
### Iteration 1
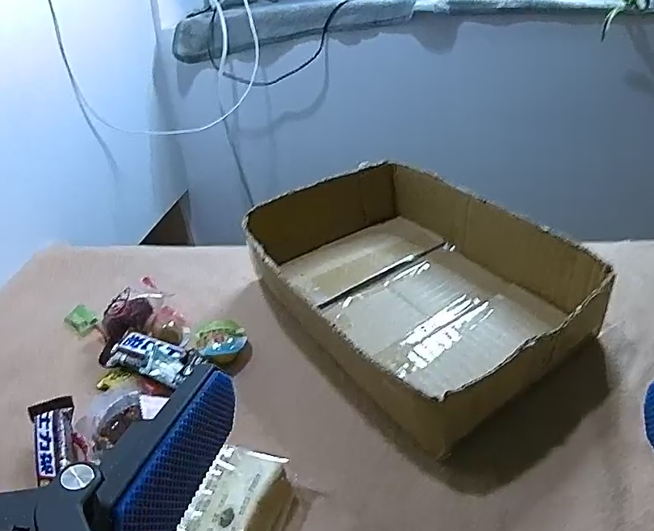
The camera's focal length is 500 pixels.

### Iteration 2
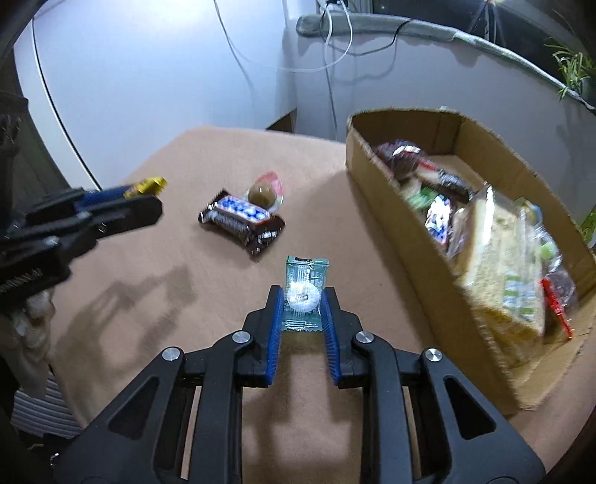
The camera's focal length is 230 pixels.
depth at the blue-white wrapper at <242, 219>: 17.9 cm
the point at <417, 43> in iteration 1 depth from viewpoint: 70.8 cm
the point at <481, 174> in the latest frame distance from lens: 19.9 cm
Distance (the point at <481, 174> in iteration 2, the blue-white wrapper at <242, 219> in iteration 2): 26.5 cm
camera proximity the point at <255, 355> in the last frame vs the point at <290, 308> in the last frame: The point at <255, 355> in the last frame
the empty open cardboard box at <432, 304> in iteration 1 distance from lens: 38.2 cm
